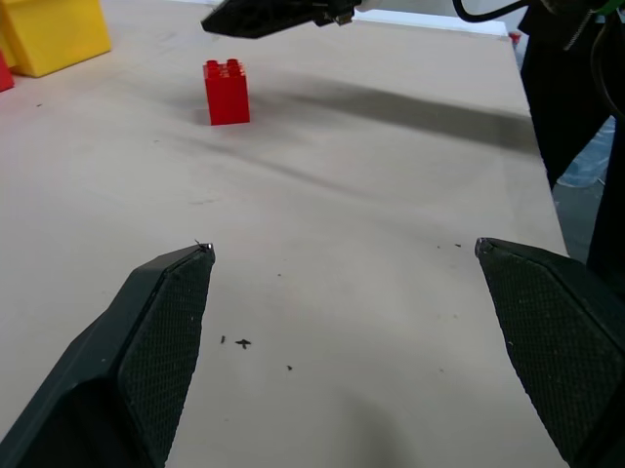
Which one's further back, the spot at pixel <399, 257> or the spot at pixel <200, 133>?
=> the spot at pixel <200, 133>
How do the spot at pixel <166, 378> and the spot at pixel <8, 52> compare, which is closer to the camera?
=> the spot at pixel <166, 378>
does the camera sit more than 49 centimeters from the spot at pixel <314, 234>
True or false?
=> false
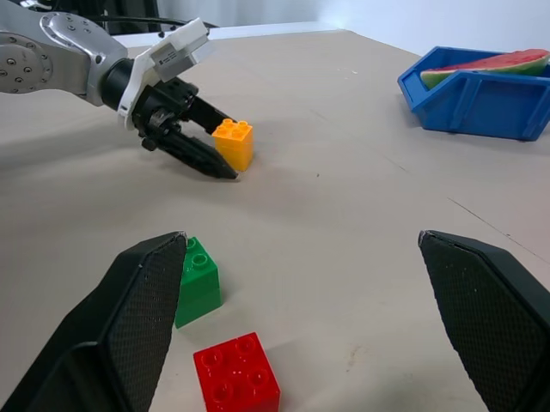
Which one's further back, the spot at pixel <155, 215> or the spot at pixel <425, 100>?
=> the spot at pixel <425, 100>
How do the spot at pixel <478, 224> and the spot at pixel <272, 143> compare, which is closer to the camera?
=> the spot at pixel <478, 224>
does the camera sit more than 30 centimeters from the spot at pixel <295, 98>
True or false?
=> true
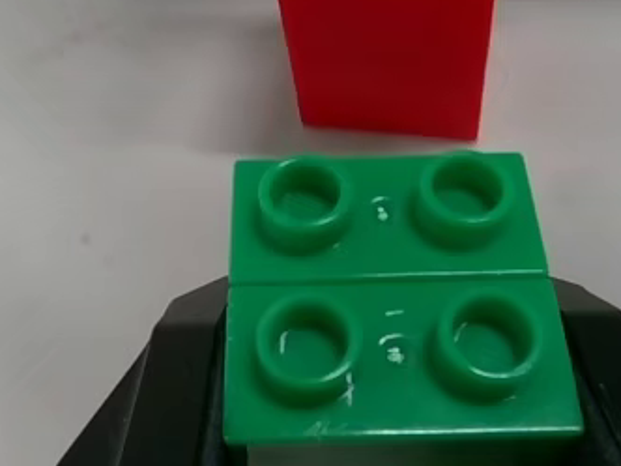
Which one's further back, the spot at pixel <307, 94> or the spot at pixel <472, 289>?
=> the spot at pixel <307, 94>
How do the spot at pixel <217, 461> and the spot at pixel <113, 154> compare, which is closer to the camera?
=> the spot at pixel <217, 461>
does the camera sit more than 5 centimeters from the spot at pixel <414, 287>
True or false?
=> true
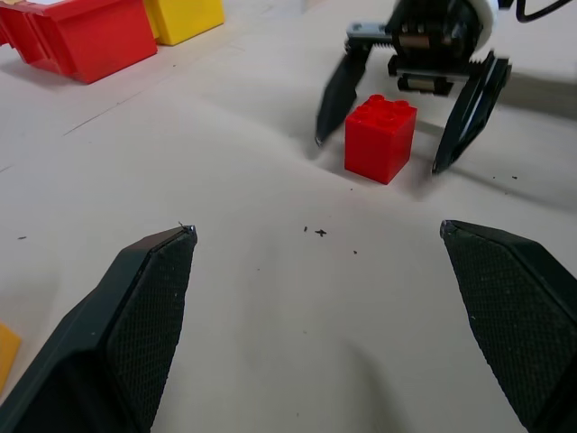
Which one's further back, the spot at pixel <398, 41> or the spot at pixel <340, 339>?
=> the spot at pixel <398, 41>
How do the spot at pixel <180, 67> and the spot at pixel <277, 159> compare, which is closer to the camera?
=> the spot at pixel <277, 159>
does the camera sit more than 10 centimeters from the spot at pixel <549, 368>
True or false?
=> false
